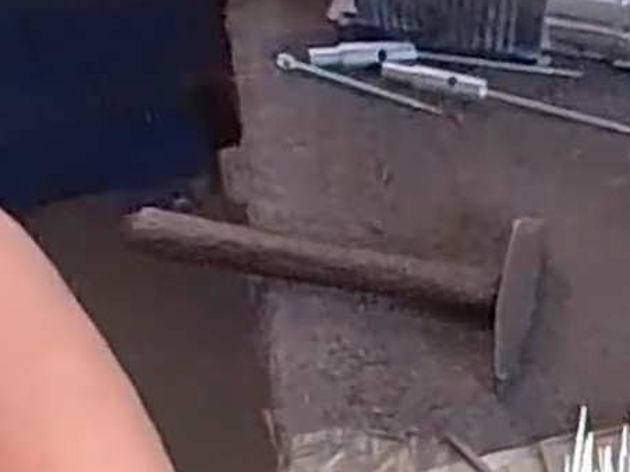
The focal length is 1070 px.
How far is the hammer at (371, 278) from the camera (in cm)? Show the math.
Edge pixels: (130, 239), (545, 252)
Actual span across the view ≈ 17.7 cm
Apparent span = √((545 − 130)² + (252 − 239)²) = 415 px
Distance from the camera = focal length × actual span / apparent span = 1070 × 17.7 / 415 = 45.6 cm
